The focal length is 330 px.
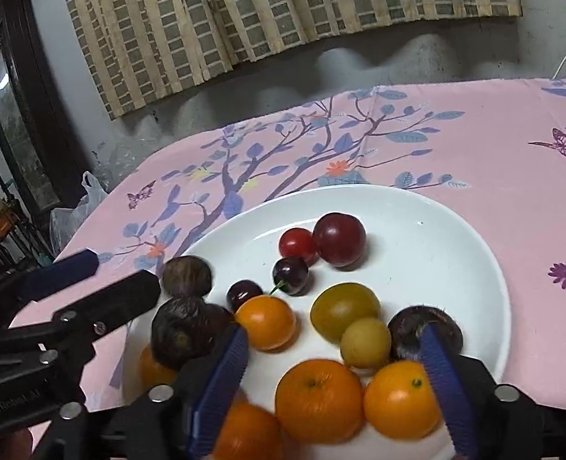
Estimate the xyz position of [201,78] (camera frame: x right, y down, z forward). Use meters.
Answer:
(-0.250, -0.436, 0.879)

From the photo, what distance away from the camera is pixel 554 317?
0.470ft

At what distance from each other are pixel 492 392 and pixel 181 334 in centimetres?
15.5

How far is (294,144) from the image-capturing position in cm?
44.5

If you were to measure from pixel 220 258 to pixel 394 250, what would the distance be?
149 millimetres

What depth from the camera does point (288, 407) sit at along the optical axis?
0.14 m

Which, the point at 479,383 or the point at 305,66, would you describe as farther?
the point at 305,66

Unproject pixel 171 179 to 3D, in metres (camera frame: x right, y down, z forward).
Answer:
(-0.185, -0.083, 0.523)

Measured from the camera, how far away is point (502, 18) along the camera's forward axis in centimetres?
63.1

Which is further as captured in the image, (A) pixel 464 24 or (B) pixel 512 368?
(A) pixel 464 24

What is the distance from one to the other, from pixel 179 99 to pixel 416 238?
1131 mm

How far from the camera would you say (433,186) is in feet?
0.93

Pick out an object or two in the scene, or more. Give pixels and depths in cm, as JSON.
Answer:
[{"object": "small pale yellow fruit", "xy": [365, 343], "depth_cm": 14.9}, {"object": "yellow-green tomato", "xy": [345, 310], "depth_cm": 17.4}]

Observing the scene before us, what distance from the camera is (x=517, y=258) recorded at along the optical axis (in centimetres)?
18.7

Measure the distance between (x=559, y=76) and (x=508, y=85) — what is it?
0.56m

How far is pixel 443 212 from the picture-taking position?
212 mm

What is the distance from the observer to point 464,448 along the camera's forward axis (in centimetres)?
6.0

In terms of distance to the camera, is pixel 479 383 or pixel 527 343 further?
pixel 527 343
